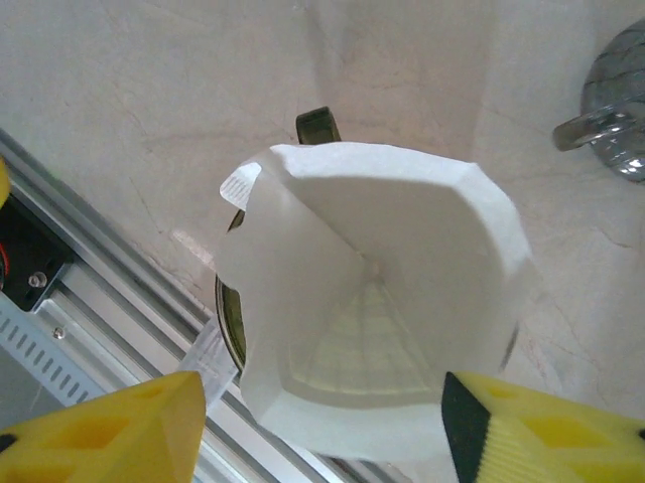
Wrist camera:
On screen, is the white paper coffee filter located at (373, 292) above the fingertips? yes
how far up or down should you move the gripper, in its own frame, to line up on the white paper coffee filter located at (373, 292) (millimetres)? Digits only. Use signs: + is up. -36
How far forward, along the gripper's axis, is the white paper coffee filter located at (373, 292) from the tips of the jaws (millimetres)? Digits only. 98
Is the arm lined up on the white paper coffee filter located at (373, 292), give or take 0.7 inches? no
